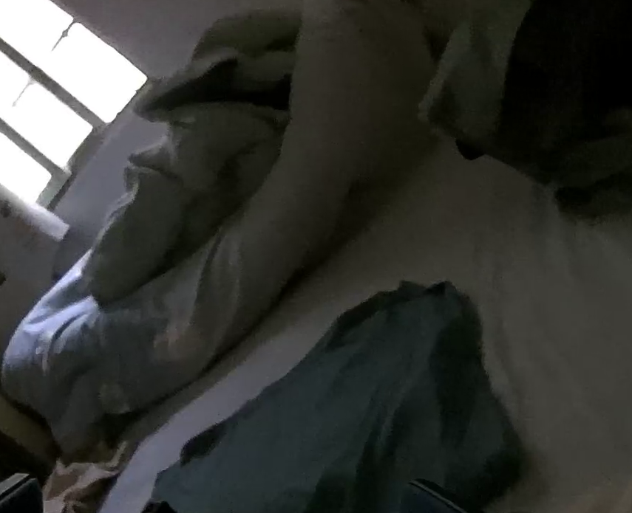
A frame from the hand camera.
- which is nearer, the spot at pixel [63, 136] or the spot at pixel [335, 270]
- the spot at pixel [335, 270]
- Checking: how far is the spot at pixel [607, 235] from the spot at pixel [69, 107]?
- 151.8 centimetres
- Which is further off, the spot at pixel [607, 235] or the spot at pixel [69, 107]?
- the spot at pixel [69, 107]
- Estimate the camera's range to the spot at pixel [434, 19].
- 89.6 centimetres
